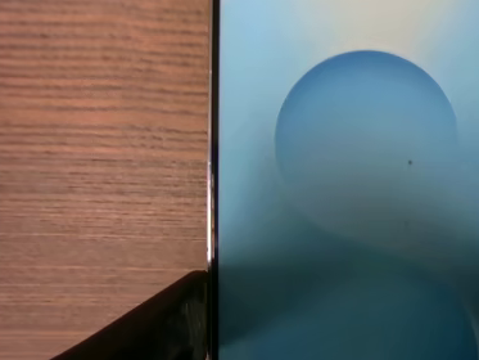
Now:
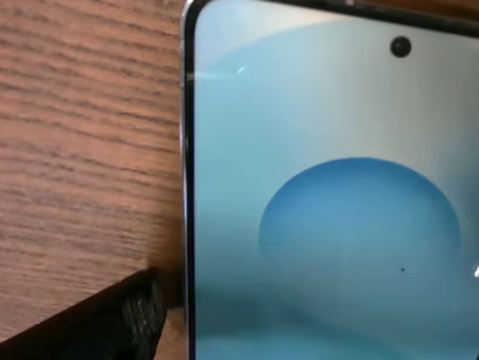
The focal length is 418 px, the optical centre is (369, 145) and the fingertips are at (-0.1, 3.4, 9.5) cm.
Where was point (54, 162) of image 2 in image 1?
[149, 135]
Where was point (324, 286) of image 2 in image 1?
[345, 195]
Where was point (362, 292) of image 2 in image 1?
[374, 197]
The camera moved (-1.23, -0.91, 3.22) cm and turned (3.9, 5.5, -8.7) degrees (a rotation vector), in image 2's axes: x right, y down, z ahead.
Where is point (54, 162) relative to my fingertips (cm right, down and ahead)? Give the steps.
Same point in image 1: (149, 135)
Lens distortion: small
With the camera's turn undone = (149, 135) rotated by (-3.9, -5.5, 8.7) degrees = (98, 125)
Shift in x = 98 - 54 = 44 px
Pixels from centre = 98 - 369 = -271 px
Depth = (focal length * move right - pixels from centre * move ahead) / shift = (418 * (-1.23) - (-271) * 3.22) / 44 = (-514.14 - (-872.62)) / 44 = 358.48 / 44 = 8.1 cm
Right of the camera = (x - centre x) * depth / focal length = (54 - 369) * 8.1 / 418 = -6.1 cm
Down from the camera = (y - centre y) * depth / focal length = (162 - 145) * 8.1 / 418 = 0.3 cm
From the fingertips = (right, down, depth) - fingertips = (-6.1, 0.3, 8.1) - (-0.1, 3.4, 9.5) = (-6.0, -3.1, -1.4) cm
Between the fingers? no
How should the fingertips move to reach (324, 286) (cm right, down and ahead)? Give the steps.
Same point in image 1: (345, 195)
Lens distortion: small
With the camera's turn undone = (345, 195) rotated by (-3.9, -5.5, 8.7) degrees = (294, 217)
Shift in y = 217 - 286 = -69 px
Pixels from centre = 217 - 145 = 72 px
Depth = (focal length * move down - pixels from centre * move ahead) / shift = (418 * (-0.91) - 72 * 3.22) / (-69) = (-380.38 - 231.84) / (-69) = -612.22 / (-69) = 8.9 cm
Right of the camera = (x - centre x) * depth / focal length = (324 - 369) * 8.9 / 418 = -1.0 cm
Down from the camera = (y - centre y) * depth / focal length = (286 - 145) * 8.9 / 418 = 3.0 cm
From the fingertips = (right, down, depth) - fingertips = (-1.0, 3.0, 8.9) - (-0.1, 3.4, 9.5) = (-0.9, -0.4, -0.6) cm
Between the fingers? yes
